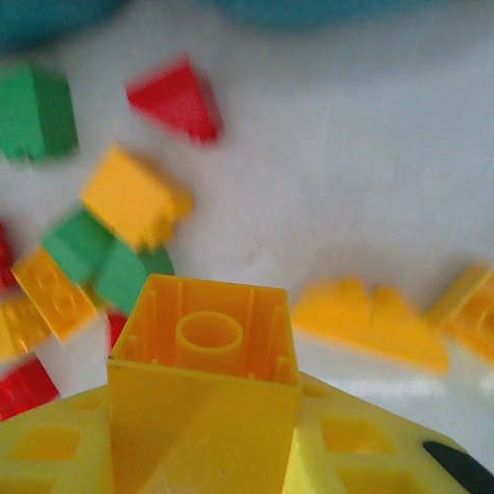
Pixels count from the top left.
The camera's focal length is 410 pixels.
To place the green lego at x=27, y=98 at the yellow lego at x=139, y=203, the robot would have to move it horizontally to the right in the image.
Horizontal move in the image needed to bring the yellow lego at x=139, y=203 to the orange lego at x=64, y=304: left.
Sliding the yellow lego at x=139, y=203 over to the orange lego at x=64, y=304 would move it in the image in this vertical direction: down.
